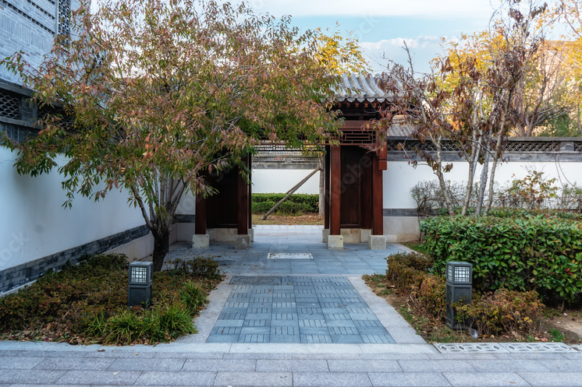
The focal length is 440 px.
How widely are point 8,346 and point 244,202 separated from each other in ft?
23.7

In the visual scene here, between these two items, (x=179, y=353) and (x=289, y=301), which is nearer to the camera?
(x=179, y=353)

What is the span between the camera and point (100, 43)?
19.2 ft

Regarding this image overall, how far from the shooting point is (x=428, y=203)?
1237 centimetres

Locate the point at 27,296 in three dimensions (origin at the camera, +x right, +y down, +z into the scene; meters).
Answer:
(-3.03, 1.18, 5.03)

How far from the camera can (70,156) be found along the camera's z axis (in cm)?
550

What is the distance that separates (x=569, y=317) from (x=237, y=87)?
17.4 ft

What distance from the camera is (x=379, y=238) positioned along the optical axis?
1140 cm

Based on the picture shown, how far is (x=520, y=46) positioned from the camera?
20.7 feet

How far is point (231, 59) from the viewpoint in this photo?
20.2ft

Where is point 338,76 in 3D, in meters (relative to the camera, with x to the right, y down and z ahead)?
(0.82, -2.05, 7.71)

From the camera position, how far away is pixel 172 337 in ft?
16.1

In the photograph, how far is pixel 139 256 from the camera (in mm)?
9846

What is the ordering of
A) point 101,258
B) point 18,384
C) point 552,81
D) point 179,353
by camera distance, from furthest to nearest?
point 552,81 > point 101,258 > point 179,353 > point 18,384

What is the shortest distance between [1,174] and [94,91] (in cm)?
144

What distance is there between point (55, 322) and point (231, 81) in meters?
3.69

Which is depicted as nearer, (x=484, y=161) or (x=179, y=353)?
(x=179, y=353)

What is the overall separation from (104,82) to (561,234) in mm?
6153

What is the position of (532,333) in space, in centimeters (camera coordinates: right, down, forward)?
(272, 158, 510)

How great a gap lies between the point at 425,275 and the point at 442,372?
2.45 metres

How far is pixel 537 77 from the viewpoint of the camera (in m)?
15.1

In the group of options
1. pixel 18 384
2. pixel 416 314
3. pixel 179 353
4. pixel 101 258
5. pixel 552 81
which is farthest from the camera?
pixel 552 81

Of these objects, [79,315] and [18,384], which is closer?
[18,384]
